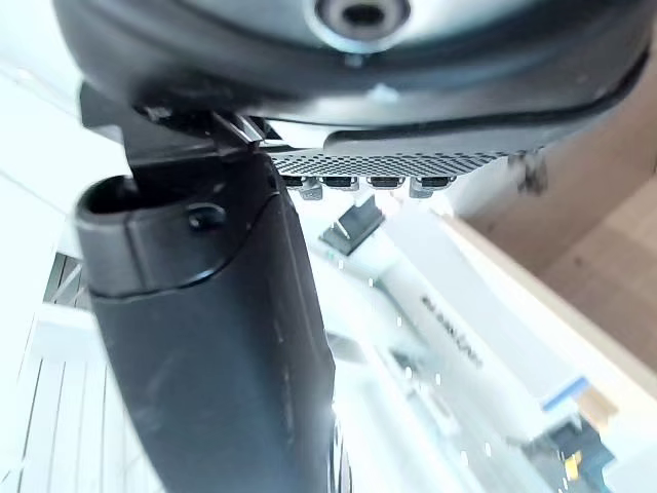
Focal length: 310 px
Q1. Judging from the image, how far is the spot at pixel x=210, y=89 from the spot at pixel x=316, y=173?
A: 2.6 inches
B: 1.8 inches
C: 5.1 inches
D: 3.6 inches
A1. B

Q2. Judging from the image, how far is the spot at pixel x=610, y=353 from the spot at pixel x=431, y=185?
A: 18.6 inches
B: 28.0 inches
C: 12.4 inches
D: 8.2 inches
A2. D

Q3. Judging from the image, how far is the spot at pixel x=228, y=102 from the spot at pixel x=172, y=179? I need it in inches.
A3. 0.6 inches

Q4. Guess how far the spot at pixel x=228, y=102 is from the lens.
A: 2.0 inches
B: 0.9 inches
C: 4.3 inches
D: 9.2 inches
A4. A

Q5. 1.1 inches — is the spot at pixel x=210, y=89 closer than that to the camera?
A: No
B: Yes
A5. A

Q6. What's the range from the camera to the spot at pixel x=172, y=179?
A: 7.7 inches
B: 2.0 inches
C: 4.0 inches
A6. B

